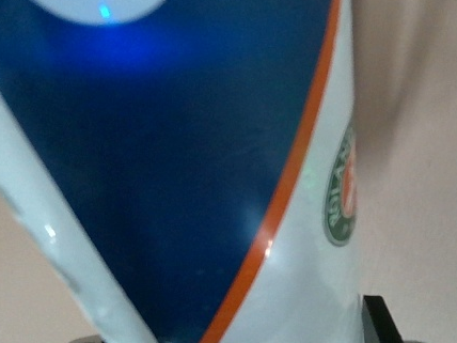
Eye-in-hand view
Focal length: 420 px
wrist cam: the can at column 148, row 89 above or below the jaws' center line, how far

8.3 centimeters up

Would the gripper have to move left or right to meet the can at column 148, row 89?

left

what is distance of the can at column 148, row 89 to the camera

6.8 centimeters

